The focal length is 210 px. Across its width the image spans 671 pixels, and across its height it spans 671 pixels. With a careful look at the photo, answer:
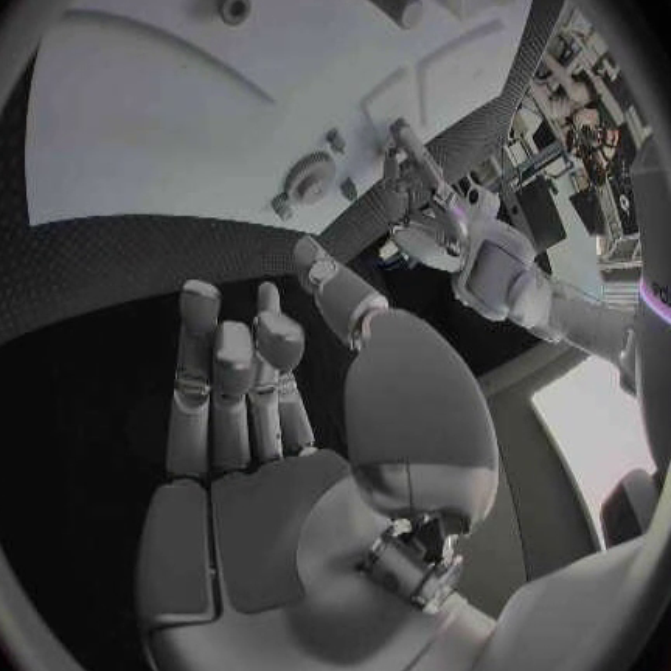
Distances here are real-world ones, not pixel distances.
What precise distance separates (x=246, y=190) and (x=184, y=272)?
0.123m

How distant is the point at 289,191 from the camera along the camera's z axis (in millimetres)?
196

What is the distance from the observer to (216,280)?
285mm

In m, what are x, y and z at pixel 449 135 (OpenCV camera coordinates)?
(0.205, -0.274, 0.271)

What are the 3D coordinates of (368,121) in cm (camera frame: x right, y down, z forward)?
(3.8, -17.5, 17.2)

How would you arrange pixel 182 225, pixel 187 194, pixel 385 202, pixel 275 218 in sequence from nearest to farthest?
pixel 187 194 < pixel 182 225 < pixel 275 218 < pixel 385 202

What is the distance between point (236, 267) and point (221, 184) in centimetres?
16.7

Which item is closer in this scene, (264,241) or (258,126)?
(258,126)

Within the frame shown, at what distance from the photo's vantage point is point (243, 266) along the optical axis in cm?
30.8

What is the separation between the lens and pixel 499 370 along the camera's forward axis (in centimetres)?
218.7

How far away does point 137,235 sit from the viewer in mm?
119

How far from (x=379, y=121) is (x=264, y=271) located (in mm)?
289

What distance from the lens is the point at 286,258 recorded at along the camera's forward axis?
40.0cm

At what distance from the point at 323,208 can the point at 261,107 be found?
7.96 inches

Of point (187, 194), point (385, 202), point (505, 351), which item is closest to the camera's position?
point (187, 194)

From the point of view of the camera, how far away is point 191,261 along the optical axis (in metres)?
0.207

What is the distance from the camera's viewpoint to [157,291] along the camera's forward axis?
0.656 feet

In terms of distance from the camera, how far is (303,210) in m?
0.273

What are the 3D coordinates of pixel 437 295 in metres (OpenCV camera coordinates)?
(1.237, -0.378, 2.372)

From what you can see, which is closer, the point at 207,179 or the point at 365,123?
the point at 207,179

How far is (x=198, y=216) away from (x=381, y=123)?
0.665 feet

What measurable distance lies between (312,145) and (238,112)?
0.282 ft

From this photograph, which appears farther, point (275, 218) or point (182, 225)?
point (275, 218)
